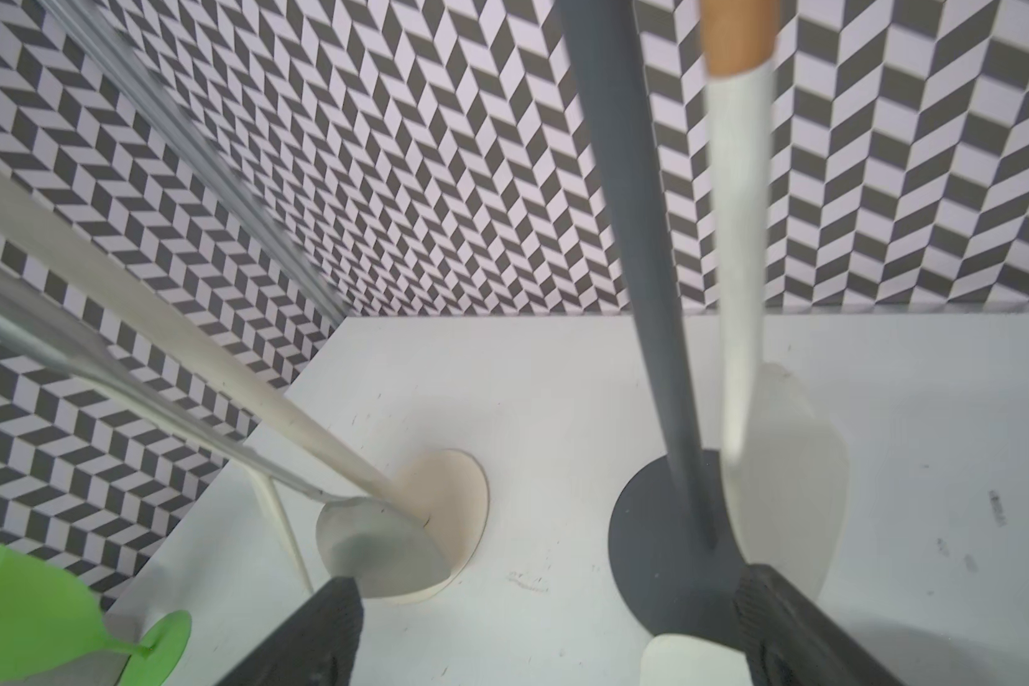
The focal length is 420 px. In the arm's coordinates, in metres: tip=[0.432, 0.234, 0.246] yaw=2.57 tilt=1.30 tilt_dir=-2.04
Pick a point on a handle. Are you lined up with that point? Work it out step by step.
Handle: pixel (737, 16)
Going straight down, the gripper lands: below the image
Gap right in the image ≈ 0.066 m
Gap up in the image ≈ 0.065 m
Image right, in the arm's axes = (cos(yaw), sin(yaw)) = (cos(2.57), sin(2.57)) = (-0.841, 0.541)
Image up, in the arm's axes = (-sin(yaw), cos(yaw)) = (-0.541, -0.841)
Move = gap right × image right + gap up × image up = 0.066 × (-0.841, 0.541) + 0.065 × (-0.541, -0.841) = (-0.091, -0.019) m
Target = tip + move = (0.432, 0.234) + (-0.091, -0.019) = (0.341, 0.215) m
Length of the move = √((-0.091)² + (-0.019)²) = 0.093 m
Lined up (within 0.02 m)? 0.093 ≥ 0.02, so no
